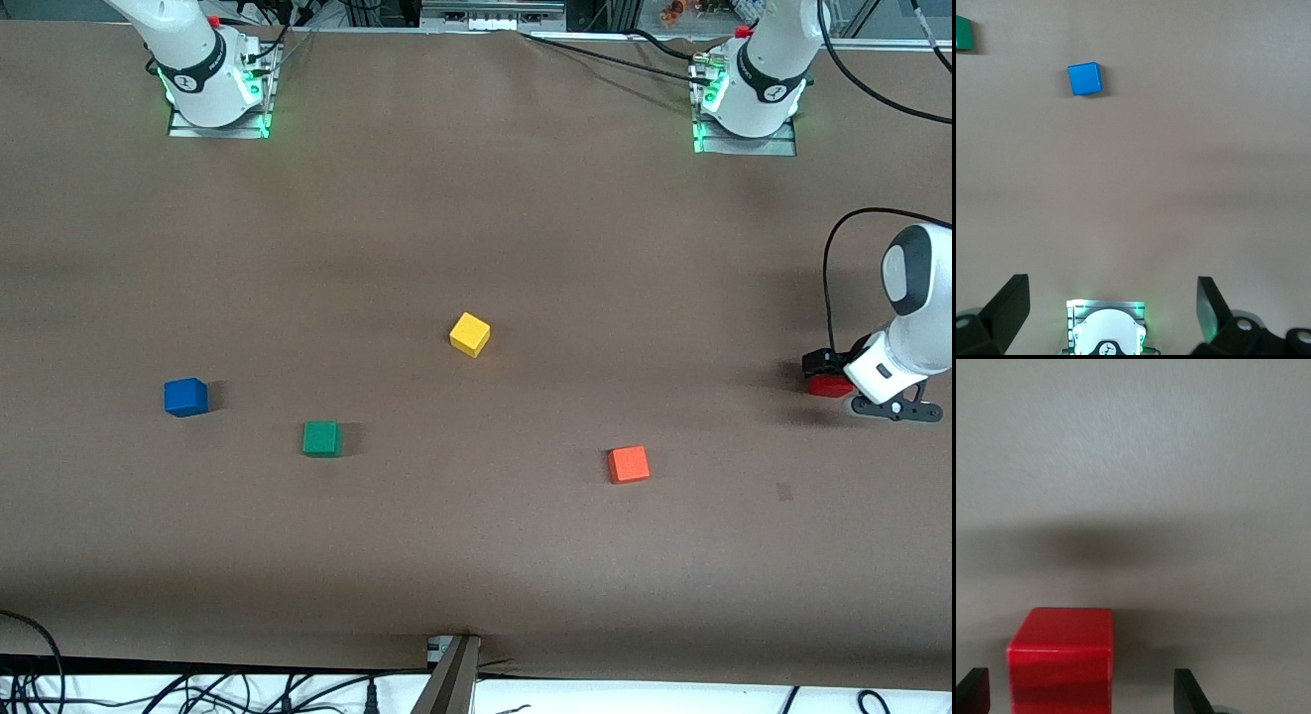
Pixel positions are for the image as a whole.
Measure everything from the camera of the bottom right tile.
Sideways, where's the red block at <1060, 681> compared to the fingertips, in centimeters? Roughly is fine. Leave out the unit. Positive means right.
-1
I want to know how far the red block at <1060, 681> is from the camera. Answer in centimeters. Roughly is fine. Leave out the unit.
15
